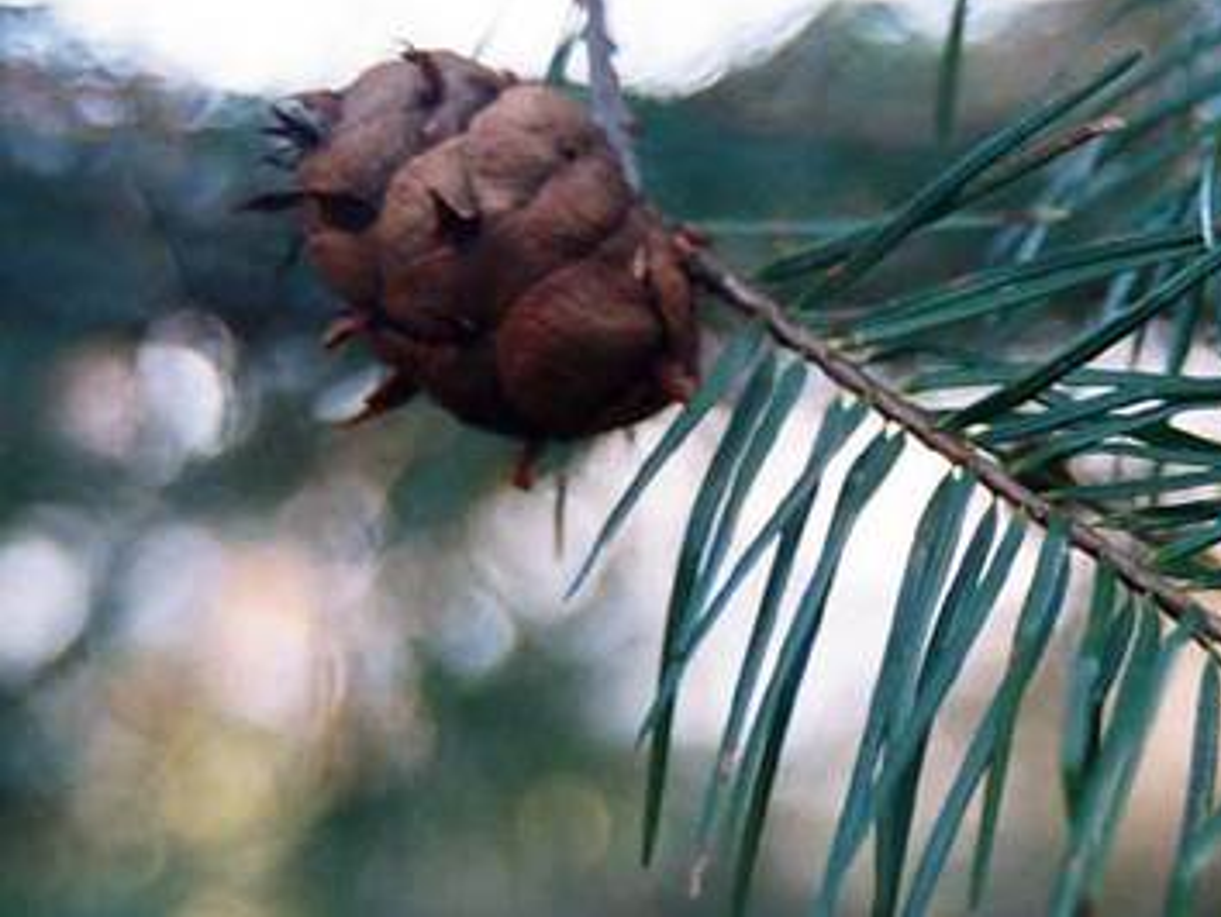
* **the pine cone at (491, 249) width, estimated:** 3.6 cm
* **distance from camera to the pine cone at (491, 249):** 33.0 cm
